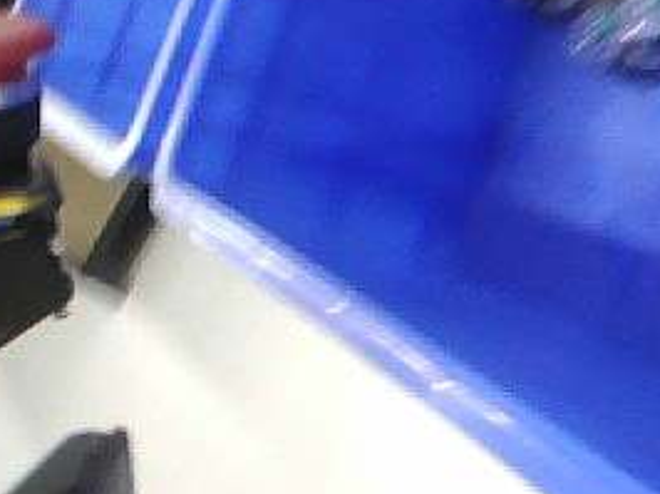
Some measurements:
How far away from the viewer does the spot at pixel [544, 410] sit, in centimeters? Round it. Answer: 31 cm
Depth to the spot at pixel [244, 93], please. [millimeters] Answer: 561 mm
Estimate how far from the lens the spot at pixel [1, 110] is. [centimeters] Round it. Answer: 30 cm
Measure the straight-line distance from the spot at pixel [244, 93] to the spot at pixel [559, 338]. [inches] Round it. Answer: 7 in
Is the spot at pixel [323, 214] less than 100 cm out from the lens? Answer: yes
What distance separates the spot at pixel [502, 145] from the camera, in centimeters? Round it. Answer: 60 cm
